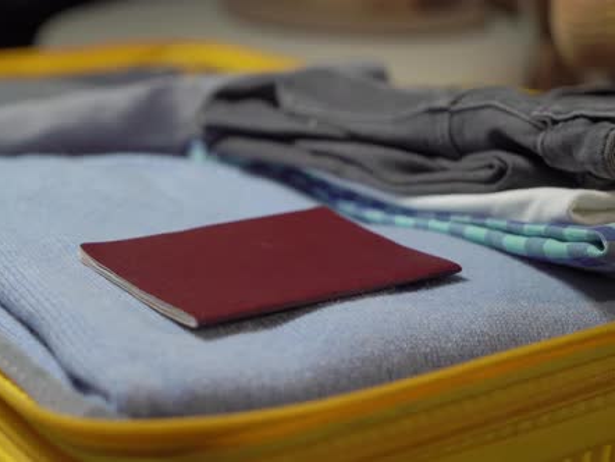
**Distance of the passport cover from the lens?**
Approximately 58.5 cm.

